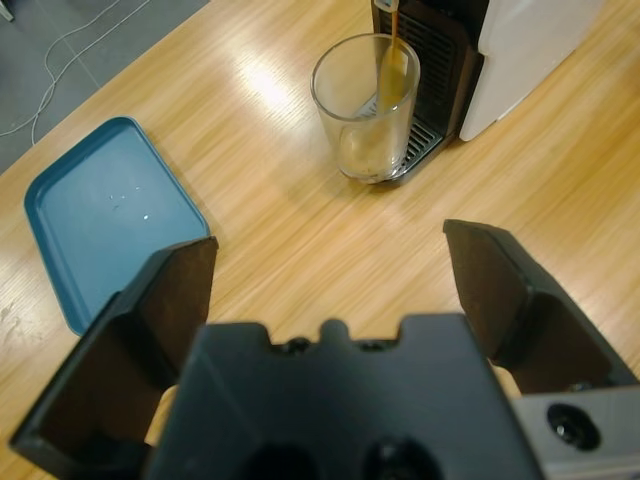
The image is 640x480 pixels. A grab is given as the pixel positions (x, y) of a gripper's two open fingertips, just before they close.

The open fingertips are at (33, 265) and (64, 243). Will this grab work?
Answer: Yes

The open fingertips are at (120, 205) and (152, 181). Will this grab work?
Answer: No

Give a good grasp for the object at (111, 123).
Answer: [[28, 248], [57, 227]]

